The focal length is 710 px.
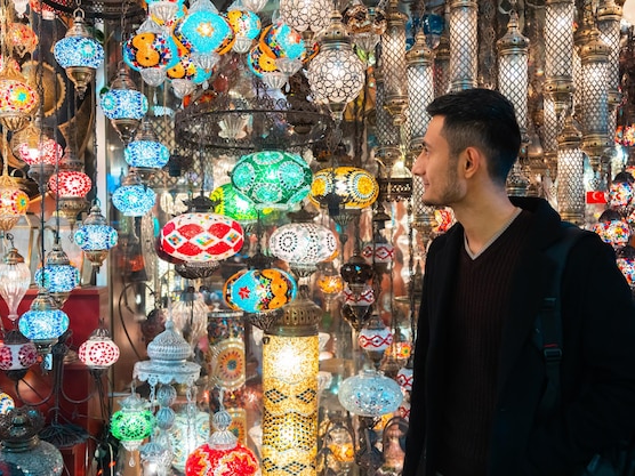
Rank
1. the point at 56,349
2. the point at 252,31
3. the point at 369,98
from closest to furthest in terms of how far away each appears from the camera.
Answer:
the point at 252,31
the point at 56,349
the point at 369,98

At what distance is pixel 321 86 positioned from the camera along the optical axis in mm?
1936

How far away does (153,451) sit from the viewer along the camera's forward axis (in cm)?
259

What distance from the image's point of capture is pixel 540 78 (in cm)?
304

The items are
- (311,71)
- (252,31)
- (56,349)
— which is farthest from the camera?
(56,349)

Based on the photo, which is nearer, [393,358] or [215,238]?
[215,238]

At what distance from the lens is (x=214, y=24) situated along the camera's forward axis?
6.69 ft

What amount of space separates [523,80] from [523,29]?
0.94 metres

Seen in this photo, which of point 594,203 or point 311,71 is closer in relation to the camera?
point 311,71

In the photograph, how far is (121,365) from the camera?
3771mm

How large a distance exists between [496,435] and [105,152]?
2913 mm

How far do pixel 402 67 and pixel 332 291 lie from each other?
135 centimetres

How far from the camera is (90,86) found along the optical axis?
358cm

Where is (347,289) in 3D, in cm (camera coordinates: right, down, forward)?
(12, 20, 270)

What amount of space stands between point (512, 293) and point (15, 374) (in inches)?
88.1

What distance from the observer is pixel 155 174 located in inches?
128

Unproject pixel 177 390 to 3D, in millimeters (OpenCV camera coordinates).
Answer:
(-667, 729, 3379)

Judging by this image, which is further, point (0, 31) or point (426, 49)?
point (0, 31)

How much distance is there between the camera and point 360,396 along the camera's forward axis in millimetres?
2451

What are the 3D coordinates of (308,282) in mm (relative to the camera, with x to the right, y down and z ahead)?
(-46, 239, 3807)

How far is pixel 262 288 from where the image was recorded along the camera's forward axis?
227cm

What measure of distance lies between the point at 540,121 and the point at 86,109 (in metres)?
2.19

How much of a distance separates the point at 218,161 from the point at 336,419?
133 centimetres
